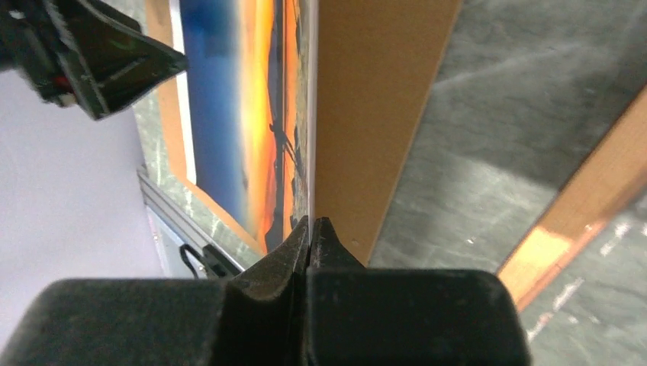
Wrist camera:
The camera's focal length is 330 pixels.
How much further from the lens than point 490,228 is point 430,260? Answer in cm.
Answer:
3.4 cm
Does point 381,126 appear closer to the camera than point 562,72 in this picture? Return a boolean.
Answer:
false
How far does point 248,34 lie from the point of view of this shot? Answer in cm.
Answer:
23.4 cm
